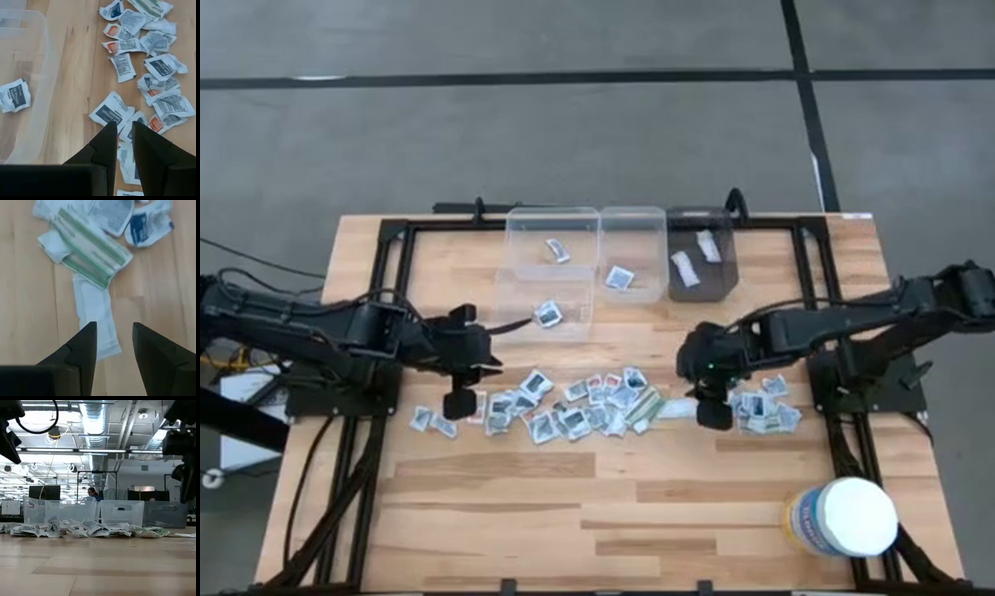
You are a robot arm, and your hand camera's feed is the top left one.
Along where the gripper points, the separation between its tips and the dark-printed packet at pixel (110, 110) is 5.4 inches.
